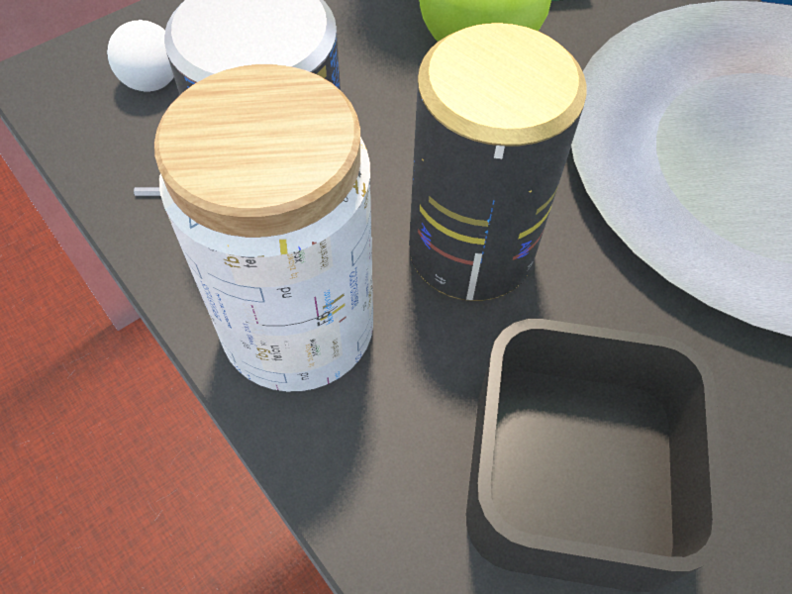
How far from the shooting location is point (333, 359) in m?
0.322

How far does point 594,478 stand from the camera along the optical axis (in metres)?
0.321

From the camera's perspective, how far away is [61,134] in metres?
0.424

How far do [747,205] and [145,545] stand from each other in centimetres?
100.3

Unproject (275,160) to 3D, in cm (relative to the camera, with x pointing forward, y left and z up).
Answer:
(23.7, 3.9, 4.4)

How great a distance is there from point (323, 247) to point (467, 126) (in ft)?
0.237

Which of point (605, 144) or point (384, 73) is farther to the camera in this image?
point (384, 73)

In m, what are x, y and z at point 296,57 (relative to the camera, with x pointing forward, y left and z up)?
(0.301, 0.041, 0.099)

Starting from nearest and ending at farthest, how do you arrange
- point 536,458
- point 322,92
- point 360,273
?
point 322,92, point 360,273, point 536,458

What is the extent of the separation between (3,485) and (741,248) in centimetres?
115.2

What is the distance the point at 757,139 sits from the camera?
1.395 ft

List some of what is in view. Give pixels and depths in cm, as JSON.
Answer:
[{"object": "ball", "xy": [140, 55], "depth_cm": 41.1}, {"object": "can", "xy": [489, 155], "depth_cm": 27.4}]

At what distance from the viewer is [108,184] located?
0.405m

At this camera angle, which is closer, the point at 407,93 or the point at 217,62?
the point at 217,62

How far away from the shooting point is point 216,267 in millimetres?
253

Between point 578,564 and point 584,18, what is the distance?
359 millimetres

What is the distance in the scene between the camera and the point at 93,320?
4.263ft

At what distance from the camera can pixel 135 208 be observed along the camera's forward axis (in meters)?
0.397
